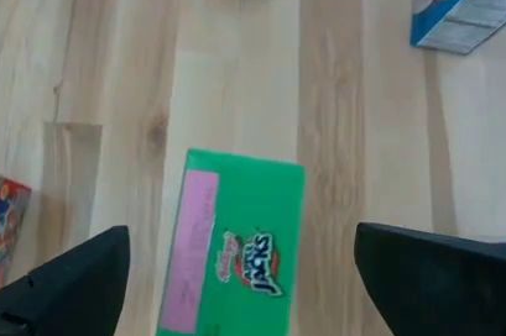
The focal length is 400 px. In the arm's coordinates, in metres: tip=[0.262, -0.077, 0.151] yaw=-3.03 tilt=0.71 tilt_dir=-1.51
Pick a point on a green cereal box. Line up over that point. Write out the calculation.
Green cereal box: pixel (230, 277)
Spot straight below the gripper: (232, 258)
Gap right in the picture ≈ -0.001 m
Gap up in the picture ≈ -0.007 m
Picture right, in the arm's axes = (cos(yaw), sin(yaw)) = (cos(-3.03), sin(-3.03)) = (-0.994, -0.111)
Picture up, in the arm's axes = (-sin(yaw), cos(yaw)) = (0.111, -0.994)
Move = gap right × picture right + gap up × picture up = -0.001 × (-0.994, -0.111) + (-0.007) × (0.111, -0.994) = (0.000, 0.007) m
Goal = tip + move = (0.262, -0.077) + (0.000, 0.007) = (0.262, -0.070) m
Length of the move = √(0.000² + 0.007²) = 0.007 m
Lined up before moving (within 0.02 m)? 0.007 < 0.02, so yes
